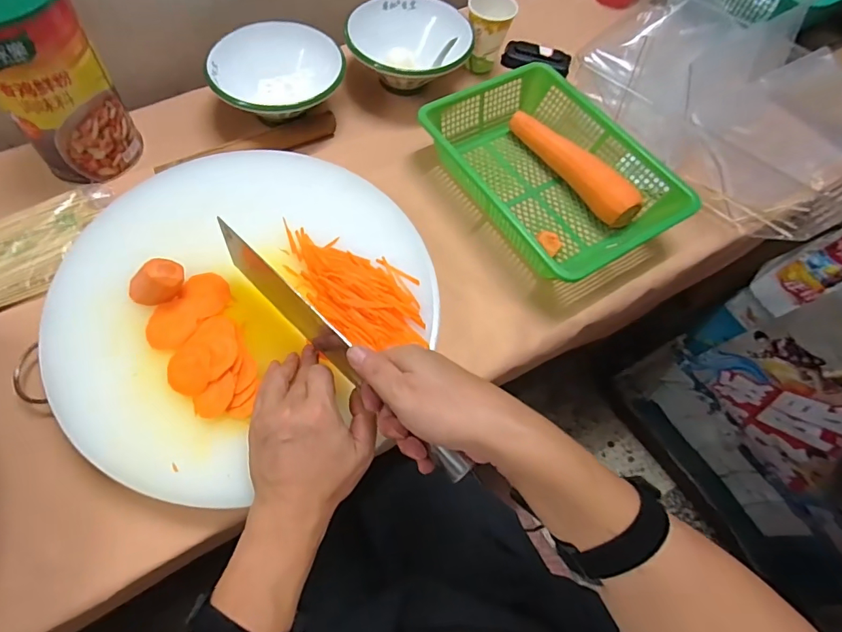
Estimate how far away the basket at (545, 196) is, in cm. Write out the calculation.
Endpoints: (485, 80), (630, 250)
True size ≈ 29.5 cm
Apparent size = √((630 - 485)² + (250 - 80)²) = 223 px
Focal length ≈ 460 px
Distance = focal length · true size / apparent size = 460 · 29.5 / 223 = 60.9 cm
